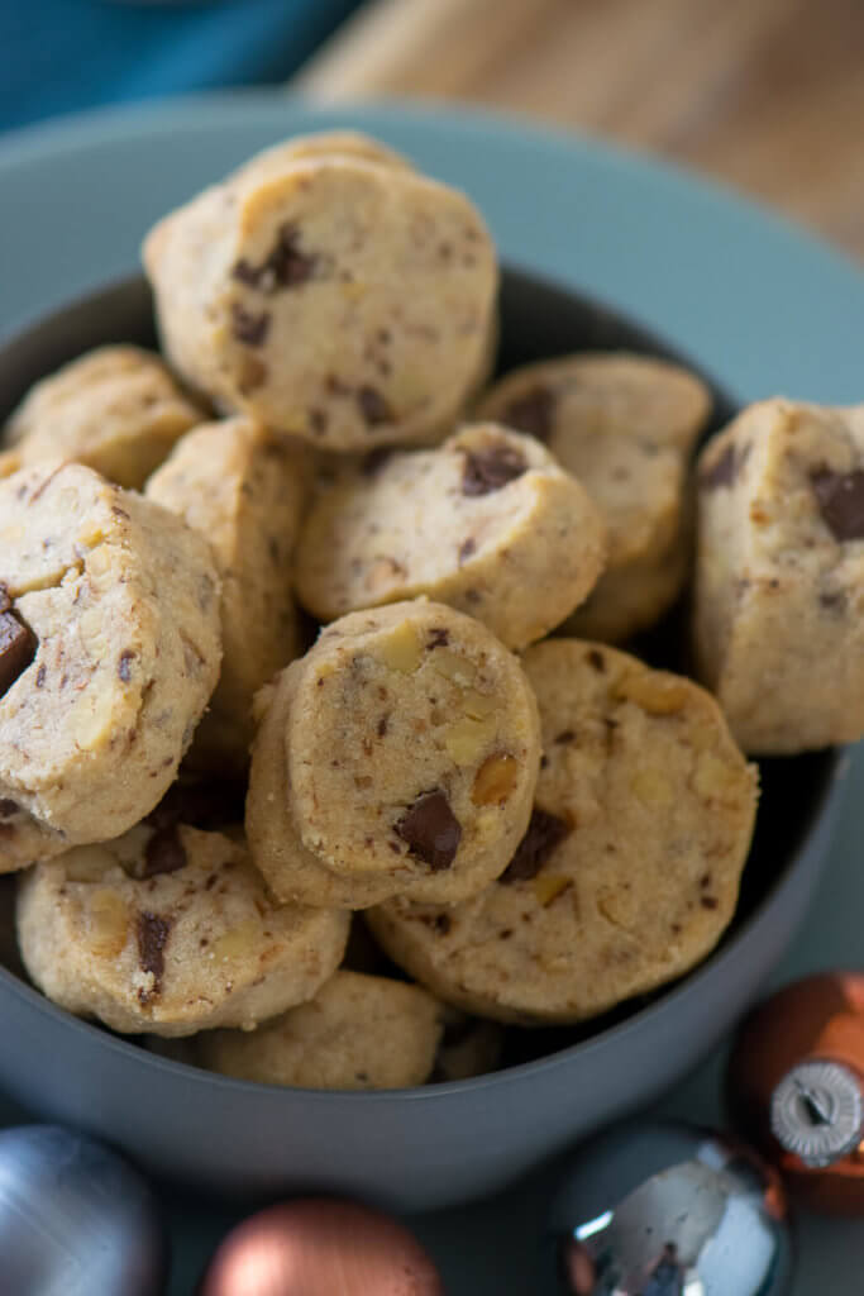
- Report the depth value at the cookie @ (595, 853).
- Its depth is about 24.7 cm.
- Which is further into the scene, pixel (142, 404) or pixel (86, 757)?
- Pixel (142, 404), by depth.
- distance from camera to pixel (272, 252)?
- That's 25.5 cm.
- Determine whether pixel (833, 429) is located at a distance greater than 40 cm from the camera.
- no
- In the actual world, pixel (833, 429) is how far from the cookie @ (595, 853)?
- Roughly 5.2 cm.
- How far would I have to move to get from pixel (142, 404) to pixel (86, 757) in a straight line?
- Best guess: 5.9 cm.
